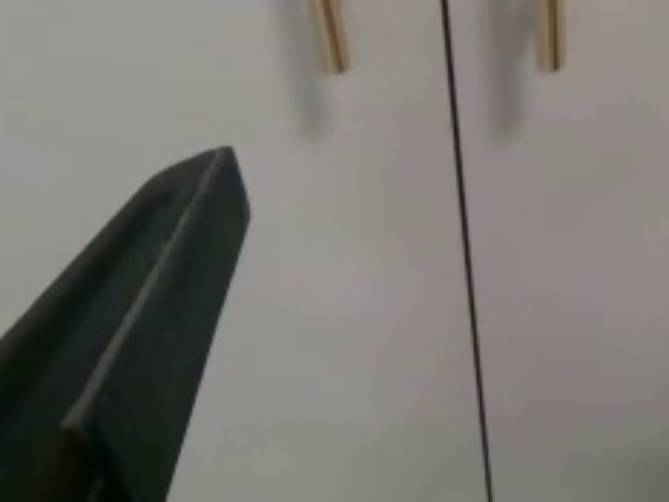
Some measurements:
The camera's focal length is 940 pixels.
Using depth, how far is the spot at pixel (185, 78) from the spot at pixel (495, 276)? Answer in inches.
6.3 in
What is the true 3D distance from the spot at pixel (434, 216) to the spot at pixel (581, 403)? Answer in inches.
5.8 in
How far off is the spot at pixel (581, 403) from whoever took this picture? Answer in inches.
18.7 in
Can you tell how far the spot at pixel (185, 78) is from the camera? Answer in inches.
14.7 in
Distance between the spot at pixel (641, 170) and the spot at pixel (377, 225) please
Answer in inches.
4.6 in
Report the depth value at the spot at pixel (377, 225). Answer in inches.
16.2 in
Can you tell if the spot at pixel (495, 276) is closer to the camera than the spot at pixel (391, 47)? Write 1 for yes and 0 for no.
0
